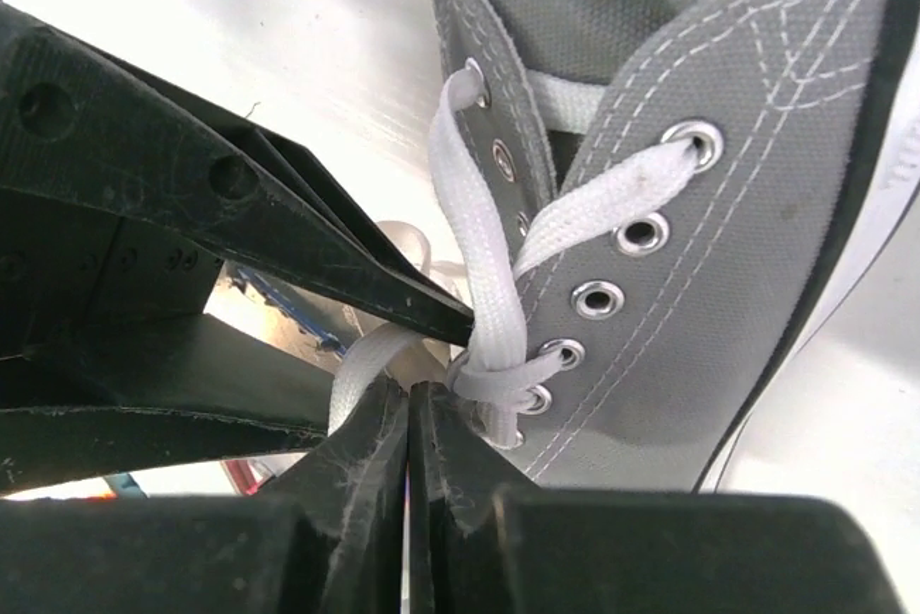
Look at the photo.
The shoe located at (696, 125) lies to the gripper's right.
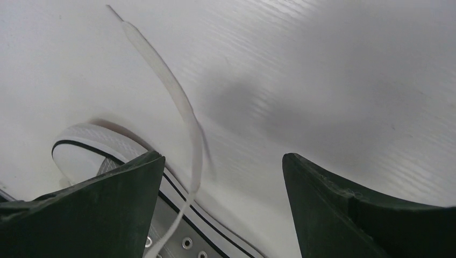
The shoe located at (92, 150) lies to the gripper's left.
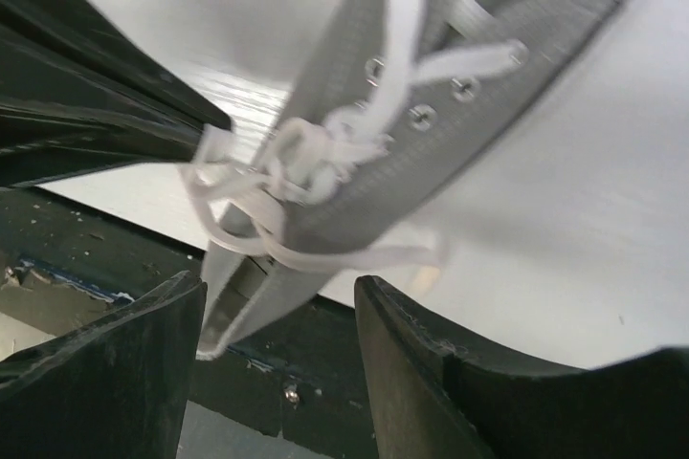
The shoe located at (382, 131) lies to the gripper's right.
